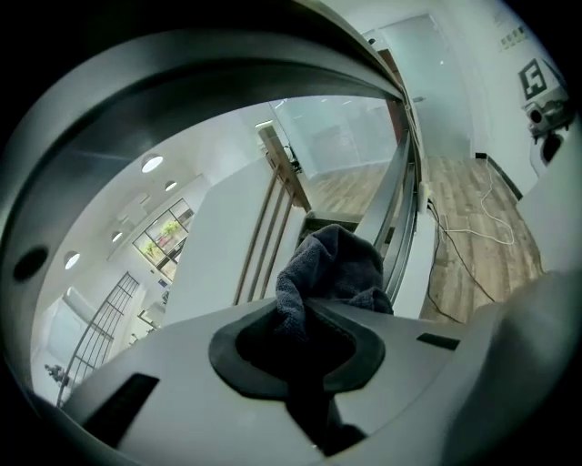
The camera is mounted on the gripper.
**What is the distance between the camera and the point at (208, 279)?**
I'd say 1.33 m.

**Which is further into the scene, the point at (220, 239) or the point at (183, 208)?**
The point at (183, 208) is the farther one.

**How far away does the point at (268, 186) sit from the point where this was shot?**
Its depth is about 1.63 m.

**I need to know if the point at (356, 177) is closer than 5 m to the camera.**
Yep.

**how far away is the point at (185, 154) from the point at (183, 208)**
About 2.76 m.

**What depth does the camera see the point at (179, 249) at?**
Around 5.49 m.

